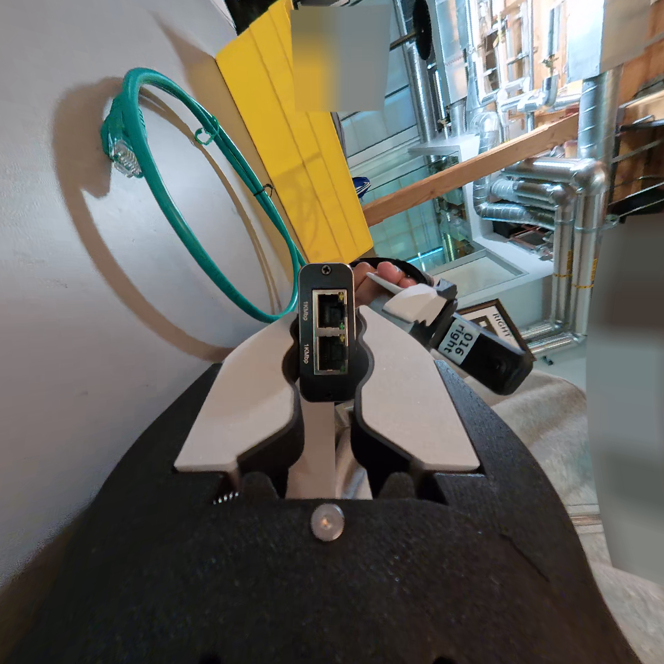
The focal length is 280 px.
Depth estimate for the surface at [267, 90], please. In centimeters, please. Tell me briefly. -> The scene depth at the surface at [267, 90] is 32.7 cm.
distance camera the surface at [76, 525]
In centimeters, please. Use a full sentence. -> The surface at [76, 525] has a depth from the camera of 6.9 cm.
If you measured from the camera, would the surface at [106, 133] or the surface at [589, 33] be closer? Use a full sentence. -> In this photo, of the surface at [106, 133] and the surface at [589, 33], the one closer to the camera is the surface at [106, 133].
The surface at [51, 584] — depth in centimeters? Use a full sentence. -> From the lens, the surface at [51, 584] is about 6.1 cm away.
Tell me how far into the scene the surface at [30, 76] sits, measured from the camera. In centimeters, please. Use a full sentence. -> The camera sees the surface at [30, 76] at a depth of 9.7 cm.
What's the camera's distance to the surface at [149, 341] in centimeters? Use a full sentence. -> Looking through the camera, the surface at [149, 341] is about 10.7 cm away.
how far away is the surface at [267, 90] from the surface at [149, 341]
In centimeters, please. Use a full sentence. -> The actual distance between the surface at [149, 341] and the surface at [267, 90] is close to 36.2 cm.
